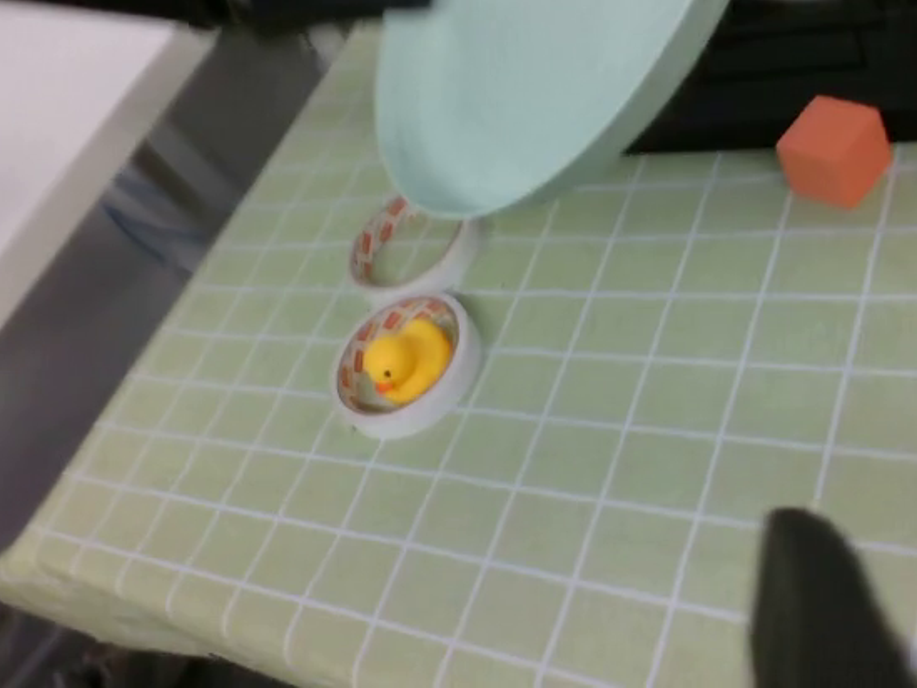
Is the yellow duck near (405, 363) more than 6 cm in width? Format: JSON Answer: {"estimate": false}
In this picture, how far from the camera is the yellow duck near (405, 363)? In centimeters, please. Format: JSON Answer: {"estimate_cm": 55.7}
